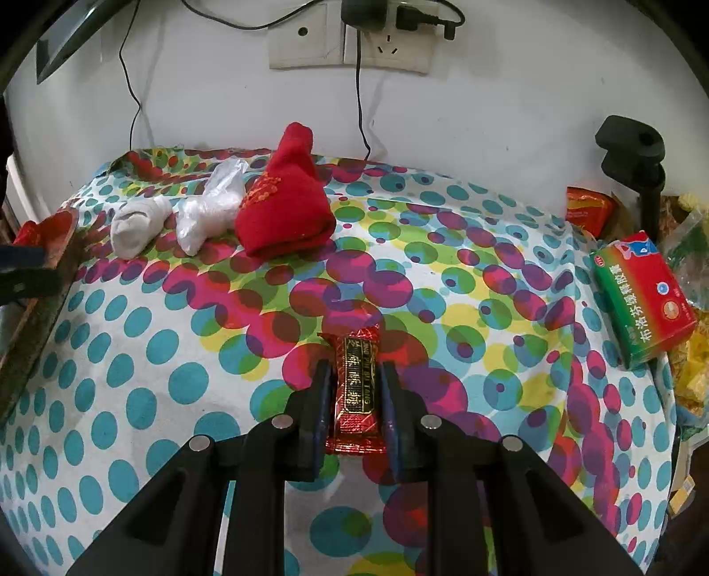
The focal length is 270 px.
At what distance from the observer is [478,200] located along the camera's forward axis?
245 millimetres

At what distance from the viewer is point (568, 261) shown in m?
0.17

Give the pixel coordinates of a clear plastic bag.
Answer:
(212, 207)

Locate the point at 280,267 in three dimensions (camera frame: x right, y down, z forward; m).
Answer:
(-0.049, -0.021, 0.173)

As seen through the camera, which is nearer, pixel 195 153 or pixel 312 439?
pixel 312 439

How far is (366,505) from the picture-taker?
0.09 metres

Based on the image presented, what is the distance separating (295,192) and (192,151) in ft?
0.91

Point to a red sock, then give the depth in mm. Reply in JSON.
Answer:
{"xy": [283, 207], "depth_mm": 152}

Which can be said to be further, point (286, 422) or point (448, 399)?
point (448, 399)

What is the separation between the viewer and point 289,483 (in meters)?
0.10

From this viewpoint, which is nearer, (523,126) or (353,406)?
(353,406)

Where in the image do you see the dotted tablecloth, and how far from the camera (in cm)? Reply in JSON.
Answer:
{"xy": [487, 289], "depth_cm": 16.9}

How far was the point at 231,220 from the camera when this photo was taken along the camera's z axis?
182 mm

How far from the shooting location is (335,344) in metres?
0.13

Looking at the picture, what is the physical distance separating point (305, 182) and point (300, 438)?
149 millimetres

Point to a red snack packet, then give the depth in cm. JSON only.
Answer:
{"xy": [355, 391], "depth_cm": 10.3}

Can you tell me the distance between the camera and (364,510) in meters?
0.09

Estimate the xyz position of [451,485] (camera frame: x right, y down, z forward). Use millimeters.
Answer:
(23, 44, 51)

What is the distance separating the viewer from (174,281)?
6.41 inches

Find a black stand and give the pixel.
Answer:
(638,160)

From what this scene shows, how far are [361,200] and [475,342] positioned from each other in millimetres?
153

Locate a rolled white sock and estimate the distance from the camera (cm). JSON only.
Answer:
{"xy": [137, 224], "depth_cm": 16.4}

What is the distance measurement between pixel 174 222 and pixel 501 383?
28.7 centimetres
